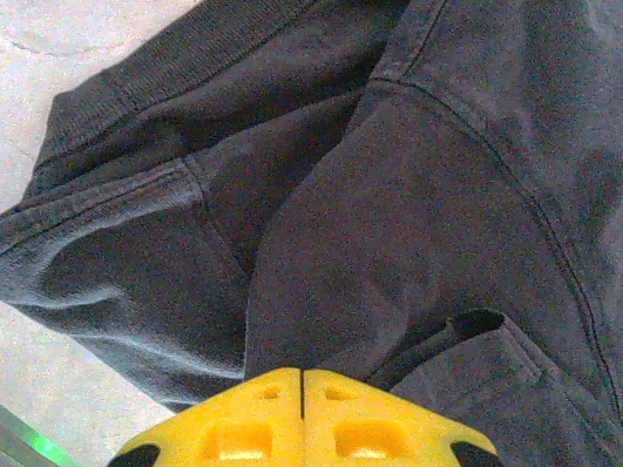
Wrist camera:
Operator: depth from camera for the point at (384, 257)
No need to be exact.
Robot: 6 in.
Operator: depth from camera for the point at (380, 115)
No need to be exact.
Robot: 6 in.
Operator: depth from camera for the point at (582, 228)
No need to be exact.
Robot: 7 in.
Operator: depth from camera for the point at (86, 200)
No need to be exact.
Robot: 5 in.
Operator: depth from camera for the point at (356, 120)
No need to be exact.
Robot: 6 in.
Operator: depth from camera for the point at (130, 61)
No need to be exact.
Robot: 6 in.
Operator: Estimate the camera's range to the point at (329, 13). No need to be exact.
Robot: 6 in.
